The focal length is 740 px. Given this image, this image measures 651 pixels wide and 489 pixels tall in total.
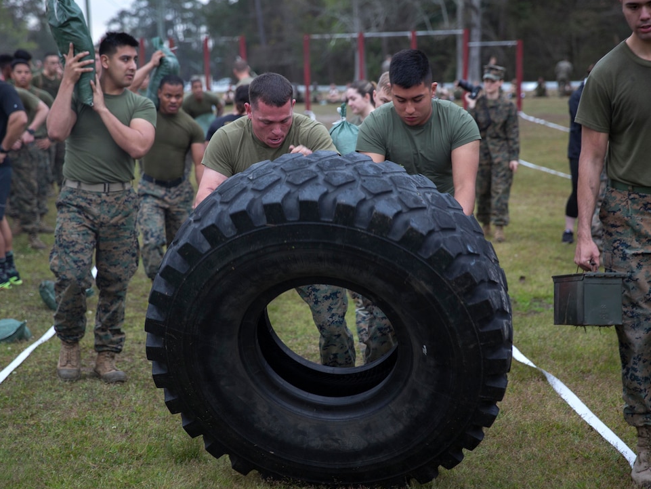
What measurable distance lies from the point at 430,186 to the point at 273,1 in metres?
67.7

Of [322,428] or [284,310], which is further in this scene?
[284,310]

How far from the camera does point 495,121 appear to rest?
33.8 feet

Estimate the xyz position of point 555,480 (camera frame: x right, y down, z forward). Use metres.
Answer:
(1.16, 1.19, 3.74)

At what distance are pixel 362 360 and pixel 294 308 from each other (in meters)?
2.19

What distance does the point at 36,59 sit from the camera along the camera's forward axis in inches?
2280

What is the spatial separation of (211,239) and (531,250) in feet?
24.2

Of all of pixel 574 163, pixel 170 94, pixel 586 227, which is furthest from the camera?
pixel 574 163

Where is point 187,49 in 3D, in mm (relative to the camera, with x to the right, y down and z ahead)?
(-5826, -8197, 31332)

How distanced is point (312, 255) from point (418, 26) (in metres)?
49.6

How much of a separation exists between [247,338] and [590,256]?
175 centimetres

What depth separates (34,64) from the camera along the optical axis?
28238mm

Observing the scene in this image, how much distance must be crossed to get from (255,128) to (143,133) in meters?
1.36

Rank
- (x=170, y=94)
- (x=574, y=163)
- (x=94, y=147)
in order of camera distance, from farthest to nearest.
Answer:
(x=574, y=163), (x=170, y=94), (x=94, y=147)

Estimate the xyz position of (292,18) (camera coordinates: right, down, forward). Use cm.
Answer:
(-271, -1844, 6070)

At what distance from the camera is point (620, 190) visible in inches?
145

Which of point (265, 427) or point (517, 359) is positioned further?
point (517, 359)

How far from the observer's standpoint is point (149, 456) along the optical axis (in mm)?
4033

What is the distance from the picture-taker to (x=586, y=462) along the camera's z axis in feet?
13.0

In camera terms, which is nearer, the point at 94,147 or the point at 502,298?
the point at 502,298

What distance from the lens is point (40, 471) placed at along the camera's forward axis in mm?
3839

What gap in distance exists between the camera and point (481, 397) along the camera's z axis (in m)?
3.06

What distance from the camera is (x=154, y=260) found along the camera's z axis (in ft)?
22.9
